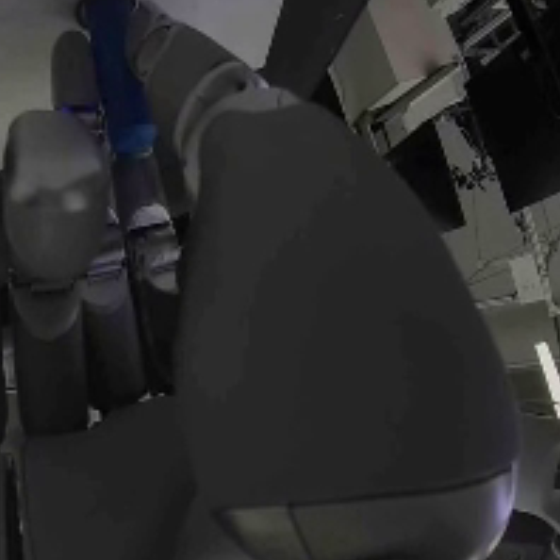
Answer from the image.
[request] How far does the camera sit from the surface at (298, 77)?
[reply] ~0.279 m.
[request] Relative to the camera, is the blue peg seen at (117, 55) farther off than the surface at (428, 41)? Write 1 for yes and 0 for no.
[reply] 0
[request] Based on this photo, what's the distance between the surface at (502, 304) and the blue peg seen at (117, 55)?
[reply] ~4.238 m.
